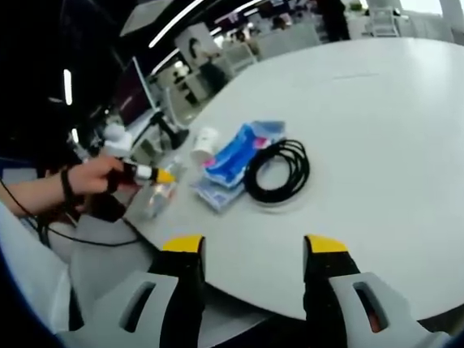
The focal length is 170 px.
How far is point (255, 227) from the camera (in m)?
0.230
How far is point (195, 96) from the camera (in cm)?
402.8
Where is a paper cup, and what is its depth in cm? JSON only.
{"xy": [205, 144], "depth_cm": 38.0}
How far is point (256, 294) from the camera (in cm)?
15.8
